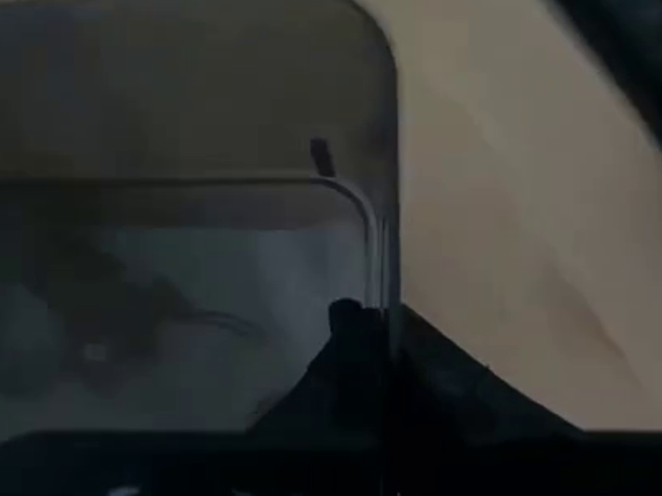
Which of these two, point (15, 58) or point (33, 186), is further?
point (33, 186)

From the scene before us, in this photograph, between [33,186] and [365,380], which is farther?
[33,186]

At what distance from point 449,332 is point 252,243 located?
76 millimetres

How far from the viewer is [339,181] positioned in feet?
0.616

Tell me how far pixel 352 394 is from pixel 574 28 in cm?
18.1

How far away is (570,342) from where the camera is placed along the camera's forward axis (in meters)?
0.184

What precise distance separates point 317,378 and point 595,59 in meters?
0.177

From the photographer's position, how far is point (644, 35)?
191mm

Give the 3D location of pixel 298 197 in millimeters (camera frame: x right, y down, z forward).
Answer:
(-12, -18, 190)

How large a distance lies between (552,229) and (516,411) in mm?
138

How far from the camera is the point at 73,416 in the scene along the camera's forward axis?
18.9cm

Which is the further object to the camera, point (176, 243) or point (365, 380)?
point (176, 243)

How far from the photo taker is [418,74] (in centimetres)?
19.4

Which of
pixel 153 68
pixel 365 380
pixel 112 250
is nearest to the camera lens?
pixel 365 380

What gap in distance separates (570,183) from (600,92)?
1.39 inches

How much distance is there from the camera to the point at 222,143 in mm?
180

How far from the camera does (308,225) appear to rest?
18.8 centimetres

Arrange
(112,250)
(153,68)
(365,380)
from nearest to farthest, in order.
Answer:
(365,380), (153,68), (112,250)

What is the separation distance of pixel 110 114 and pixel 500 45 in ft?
0.457

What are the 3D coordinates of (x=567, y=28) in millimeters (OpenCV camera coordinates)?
(87, -81, 192)

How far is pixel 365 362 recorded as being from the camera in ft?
0.255

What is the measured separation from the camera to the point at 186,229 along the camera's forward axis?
19.3cm

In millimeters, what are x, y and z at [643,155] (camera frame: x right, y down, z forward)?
(112, -33, 187)
